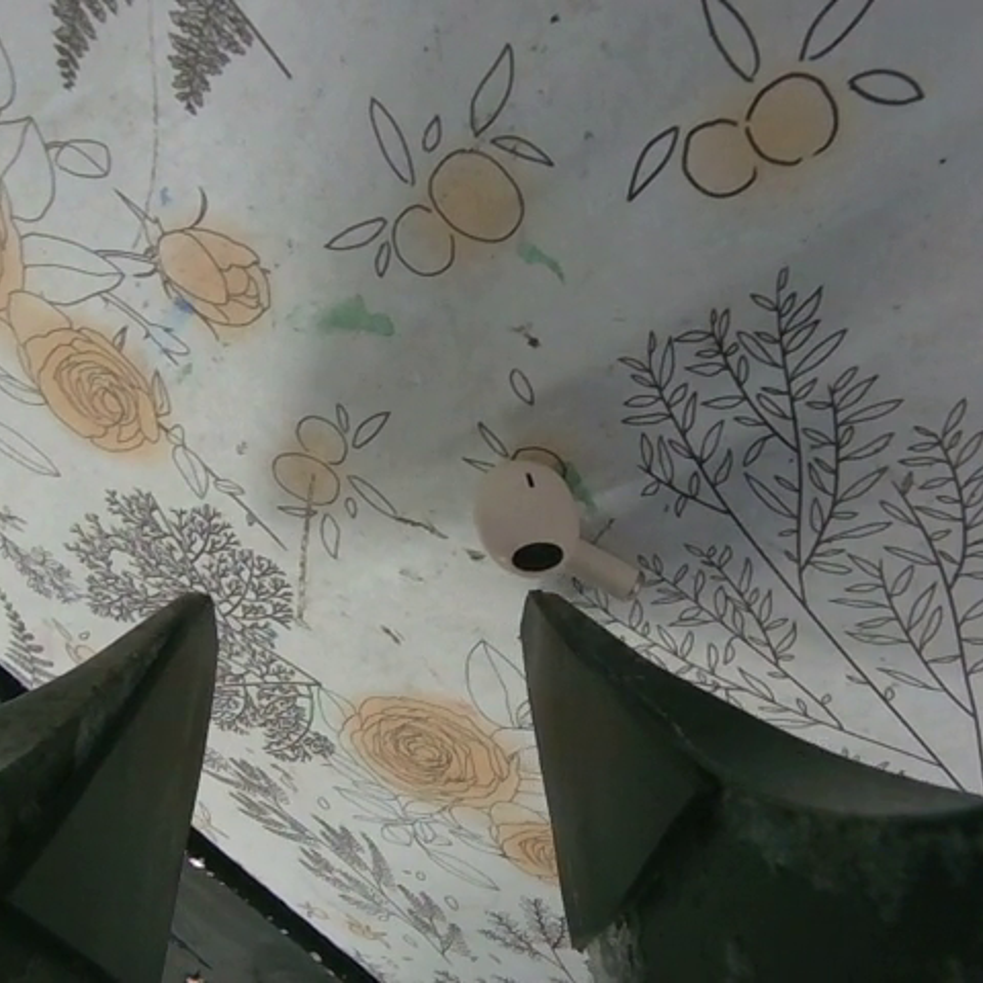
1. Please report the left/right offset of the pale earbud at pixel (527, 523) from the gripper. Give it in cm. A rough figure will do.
right 2 cm
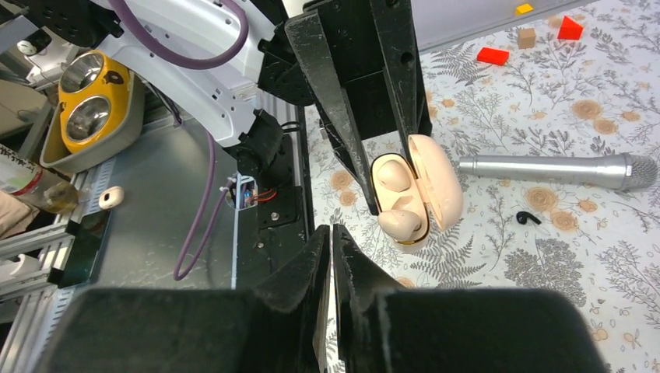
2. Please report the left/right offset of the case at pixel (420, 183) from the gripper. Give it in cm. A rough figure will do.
right 4 cm
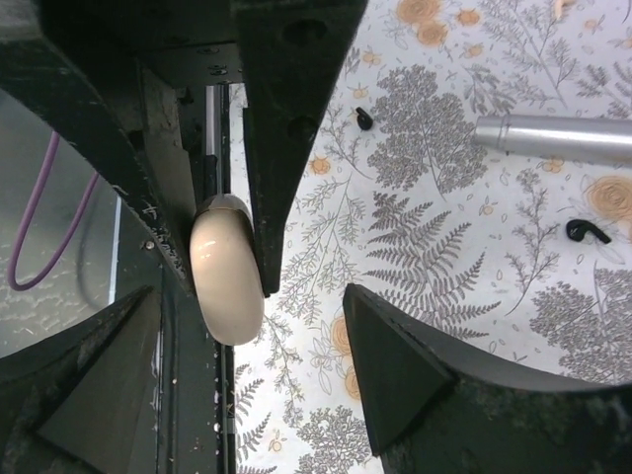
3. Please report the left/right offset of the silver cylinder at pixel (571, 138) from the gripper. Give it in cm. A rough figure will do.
right 26 cm
